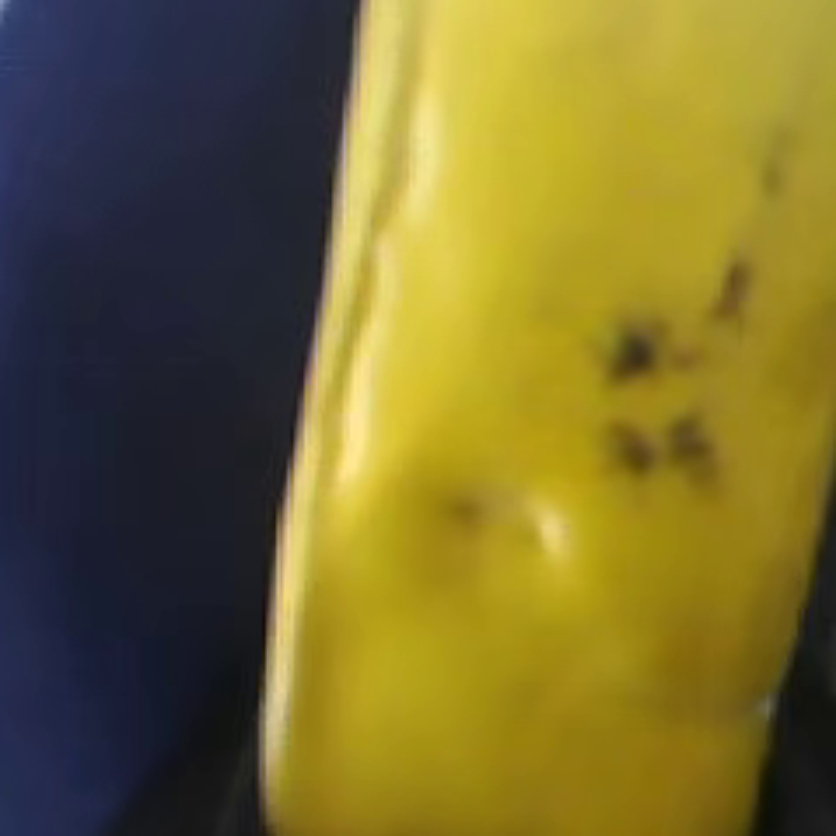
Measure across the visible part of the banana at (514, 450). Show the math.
Actual size ≈ 2.8 cm
Edge pixels: (306, 418), (825, 500)
Size in the image = √((825 - 306)² + (500 - 418)²) = 525 px
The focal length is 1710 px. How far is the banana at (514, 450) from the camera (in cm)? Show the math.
Depth = focal length × actual size / size in the image = 1710 × 2.8 / 525 = 9.1 cm
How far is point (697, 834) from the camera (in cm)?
9.1
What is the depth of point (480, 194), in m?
0.09
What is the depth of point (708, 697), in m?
0.09
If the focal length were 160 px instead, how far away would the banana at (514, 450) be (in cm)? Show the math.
Depth = focal length × actual size / size in the image = 160 × 2.8 / 525 = 0.9 cm
